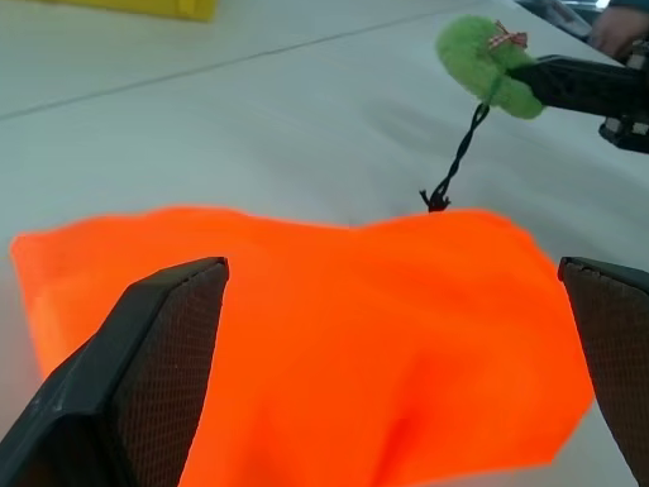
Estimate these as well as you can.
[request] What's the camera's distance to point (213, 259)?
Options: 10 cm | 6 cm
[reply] 10 cm
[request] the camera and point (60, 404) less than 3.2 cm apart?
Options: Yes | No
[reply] No
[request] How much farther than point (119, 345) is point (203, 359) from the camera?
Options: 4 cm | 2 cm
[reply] 2 cm
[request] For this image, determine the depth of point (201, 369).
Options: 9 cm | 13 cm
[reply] 9 cm
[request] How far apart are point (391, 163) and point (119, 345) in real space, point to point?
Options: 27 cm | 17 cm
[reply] 27 cm
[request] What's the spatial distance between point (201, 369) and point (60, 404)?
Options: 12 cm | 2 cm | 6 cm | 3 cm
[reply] 3 cm
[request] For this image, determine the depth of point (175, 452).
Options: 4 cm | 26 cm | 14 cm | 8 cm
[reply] 8 cm
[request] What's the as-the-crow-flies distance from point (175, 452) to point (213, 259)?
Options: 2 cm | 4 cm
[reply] 4 cm
